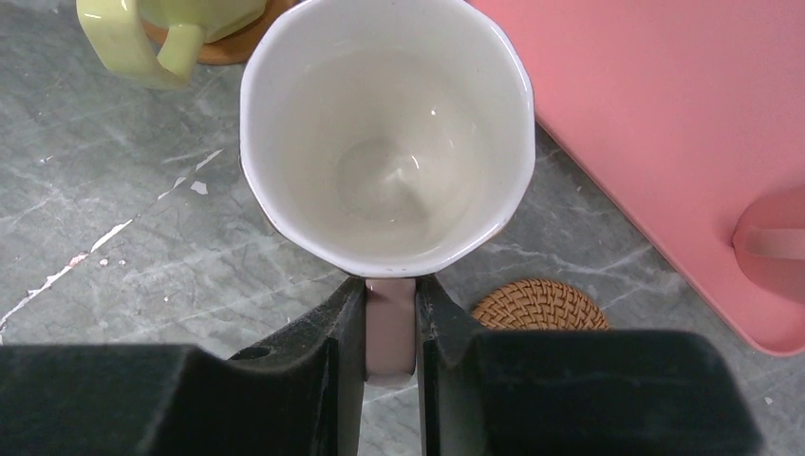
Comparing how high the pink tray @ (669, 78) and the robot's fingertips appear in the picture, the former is higher.
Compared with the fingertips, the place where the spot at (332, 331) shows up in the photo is lower.
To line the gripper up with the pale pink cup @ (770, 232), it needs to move 0.175 meters to the right.
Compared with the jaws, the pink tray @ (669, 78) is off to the right.
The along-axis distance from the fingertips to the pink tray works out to 0.154 meters.
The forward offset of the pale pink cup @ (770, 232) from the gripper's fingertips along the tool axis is 0.040 meters.
